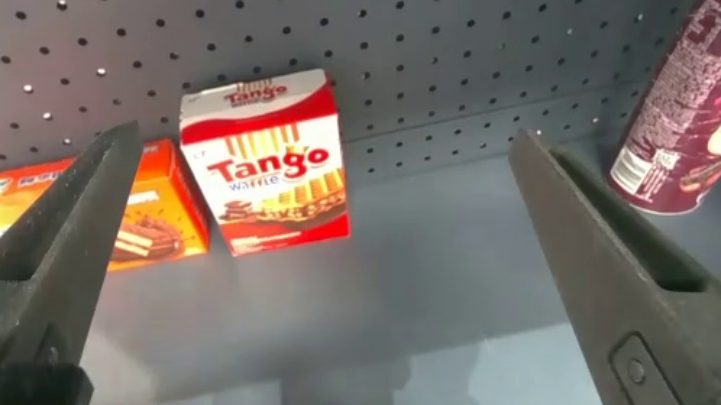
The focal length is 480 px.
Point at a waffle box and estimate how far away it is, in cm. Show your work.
Position in the image: (261, 126)
Edges: (196, 177), (340, 151)
Apparent size = √((340 − 196)² + (177 − 151)²) = 146 px
Physical size ≈ 9.6 cm
Distance from the camera = focal length × physical size / apparent size = 480 × 9.6 / 146 = 31.6 cm
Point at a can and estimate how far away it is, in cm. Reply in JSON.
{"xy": [685, 139], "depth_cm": 30.9}
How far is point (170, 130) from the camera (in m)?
0.354
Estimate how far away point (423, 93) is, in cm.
36.3
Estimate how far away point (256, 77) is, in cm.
33.3
